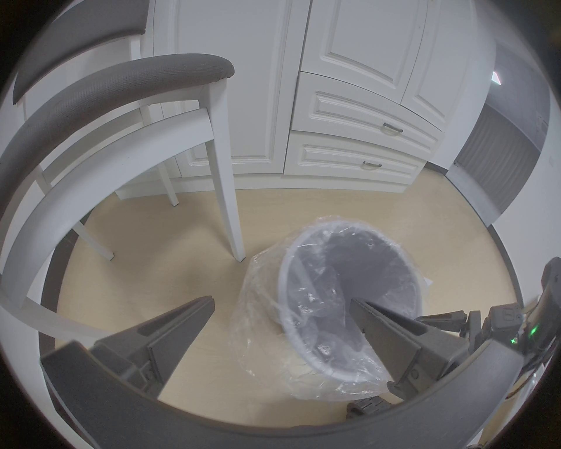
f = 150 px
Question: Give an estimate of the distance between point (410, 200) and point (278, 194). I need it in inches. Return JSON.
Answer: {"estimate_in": 33.1}

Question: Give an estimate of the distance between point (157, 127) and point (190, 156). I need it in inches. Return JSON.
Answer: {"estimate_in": 17.1}

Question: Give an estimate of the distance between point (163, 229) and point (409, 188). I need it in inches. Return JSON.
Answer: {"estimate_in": 56.1}

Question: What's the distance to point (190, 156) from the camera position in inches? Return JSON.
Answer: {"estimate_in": 17.9}

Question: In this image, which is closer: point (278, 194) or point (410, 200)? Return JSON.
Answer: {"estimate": "point (278, 194)"}

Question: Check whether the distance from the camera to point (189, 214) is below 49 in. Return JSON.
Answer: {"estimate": true}

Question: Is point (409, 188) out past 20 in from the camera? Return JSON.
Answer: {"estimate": true}

